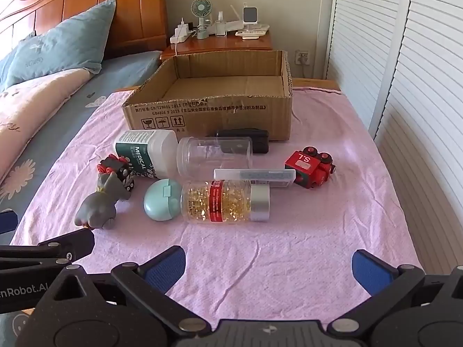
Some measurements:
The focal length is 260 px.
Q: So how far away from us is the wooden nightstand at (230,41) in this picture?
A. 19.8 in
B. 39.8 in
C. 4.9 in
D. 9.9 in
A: B
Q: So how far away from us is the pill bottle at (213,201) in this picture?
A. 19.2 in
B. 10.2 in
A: B
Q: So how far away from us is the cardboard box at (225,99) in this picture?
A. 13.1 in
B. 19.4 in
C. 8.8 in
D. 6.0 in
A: A
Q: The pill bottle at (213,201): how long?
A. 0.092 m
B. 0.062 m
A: A
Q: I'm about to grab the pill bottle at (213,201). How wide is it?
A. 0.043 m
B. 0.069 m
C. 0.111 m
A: A
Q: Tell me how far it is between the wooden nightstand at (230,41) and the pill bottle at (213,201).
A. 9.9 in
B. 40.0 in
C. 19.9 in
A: B
